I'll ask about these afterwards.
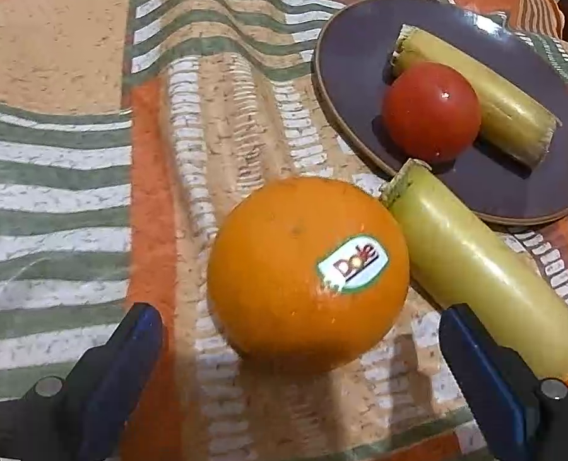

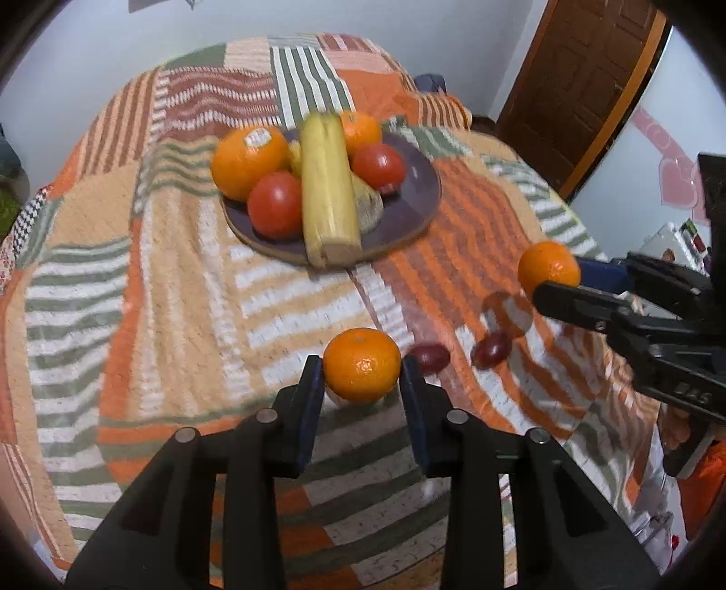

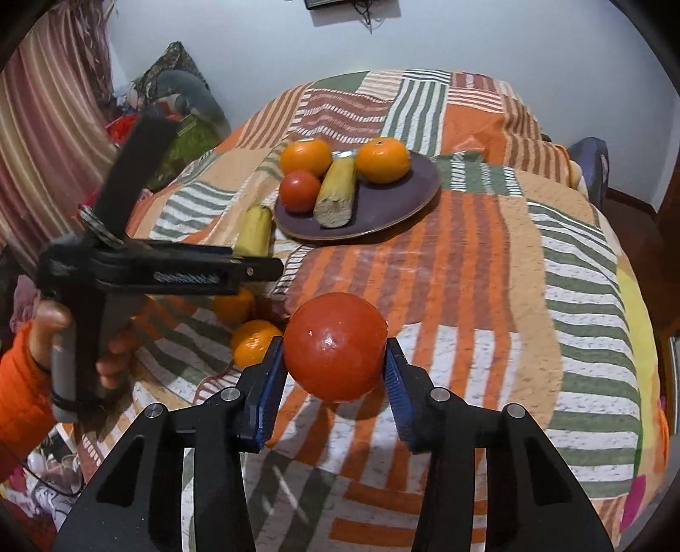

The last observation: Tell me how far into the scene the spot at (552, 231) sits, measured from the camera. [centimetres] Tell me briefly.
The scene depth at the spot at (552, 231) is 17.8 cm.
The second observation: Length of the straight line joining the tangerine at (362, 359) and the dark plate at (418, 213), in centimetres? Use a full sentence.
A string stretched from the tangerine at (362, 359) to the dark plate at (418, 213) would measure 14.5 cm.
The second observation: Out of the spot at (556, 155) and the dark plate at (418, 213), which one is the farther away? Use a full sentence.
Of the two, the spot at (556, 155) and the dark plate at (418, 213), the farther is the spot at (556, 155).
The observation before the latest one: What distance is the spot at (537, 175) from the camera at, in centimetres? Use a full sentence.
In camera coordinates, the spot at (537, 175) has a depth of 34.7 cm.
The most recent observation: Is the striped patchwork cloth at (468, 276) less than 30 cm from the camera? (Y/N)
Y.
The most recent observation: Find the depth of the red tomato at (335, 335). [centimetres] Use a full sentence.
The estimated depth of the red tomato at (335, 335) from the camera is 9.4 cm.
